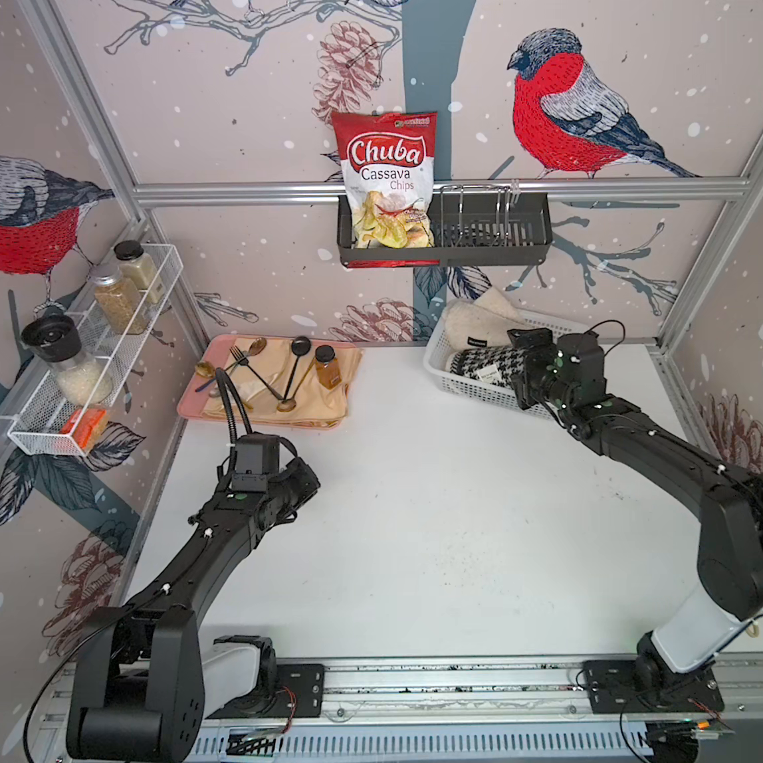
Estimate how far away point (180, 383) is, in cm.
116.8
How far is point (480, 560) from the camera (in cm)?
87.9
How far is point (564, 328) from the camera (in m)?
1.139
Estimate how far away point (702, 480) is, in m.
0.510
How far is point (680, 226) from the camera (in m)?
1.063
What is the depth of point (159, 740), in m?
0.404
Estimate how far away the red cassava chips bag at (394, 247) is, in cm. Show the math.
Real size ~ 14.9 cm
Edges: (354, 248), (435, 246)
Apparent size = sqrt((435 - 354)**2 + (248 - 246)**2) = 81 px
Focal length ~ 480 px
Depth = focal length * real size / apparent size = 480 * 14.9 / 81 = 88.3 cm
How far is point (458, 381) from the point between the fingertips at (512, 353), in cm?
18.0
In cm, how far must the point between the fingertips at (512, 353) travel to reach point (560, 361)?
19.9
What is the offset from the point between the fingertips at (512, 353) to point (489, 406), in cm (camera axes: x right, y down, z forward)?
-1.4, 10.6, 17.6
